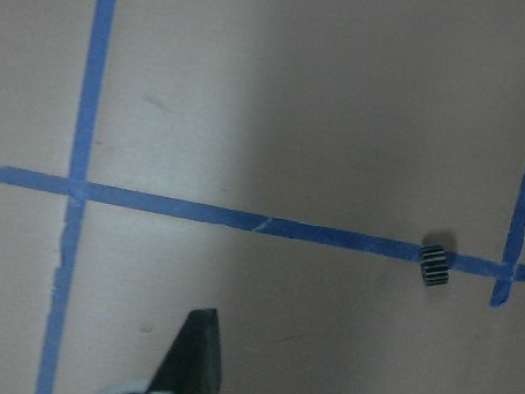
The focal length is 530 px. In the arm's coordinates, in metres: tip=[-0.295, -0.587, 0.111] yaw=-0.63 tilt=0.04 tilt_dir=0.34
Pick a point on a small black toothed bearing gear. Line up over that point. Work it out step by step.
Small black toothed bearing gear: at (434, 269)
Going straight down, the gripper lands at: (356, 209)
Error right in the picture: about 0.043 m
Error up in the picture: about -0.033 m
Picture right, in the arm's axes = (cos(yaw), sin(yaw)) = (cos(-0.63), sin(-0.63)) = (0.808, -0.589)
Picture up, in the arm's axes = (-sin(yaw), cos(yaw)) = (0.589, 0.808)
Move = error right * picture right + error up * picture up = 0.043 * (0.808, -0.589) + (-0.033) * (0.589, 0.808) = (0.015, -0.052) m
New position = tip + move = (-0.295, -0.587) + (0.015, -0.052) = (-0.280, -0.639) m
Length of the move = sqrt(0.015^2 + (-0.052)^2) = 0.054 m
Already lined up (within 0.02 m)? 0.054 >= 0.02, so no
